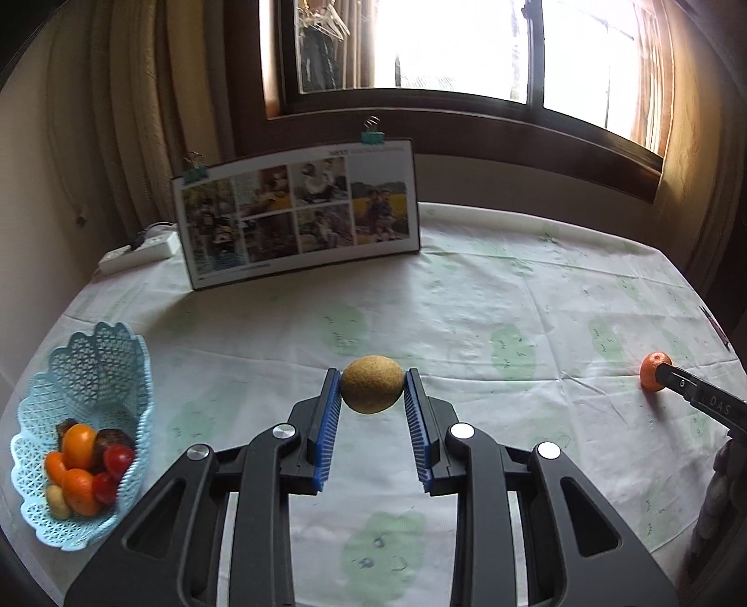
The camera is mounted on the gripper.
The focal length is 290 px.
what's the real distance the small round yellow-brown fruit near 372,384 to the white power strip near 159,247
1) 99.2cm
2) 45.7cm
2

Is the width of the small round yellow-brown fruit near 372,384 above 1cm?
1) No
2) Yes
2

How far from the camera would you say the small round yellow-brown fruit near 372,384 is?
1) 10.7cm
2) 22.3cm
1

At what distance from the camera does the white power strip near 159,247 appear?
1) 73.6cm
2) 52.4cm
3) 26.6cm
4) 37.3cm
4

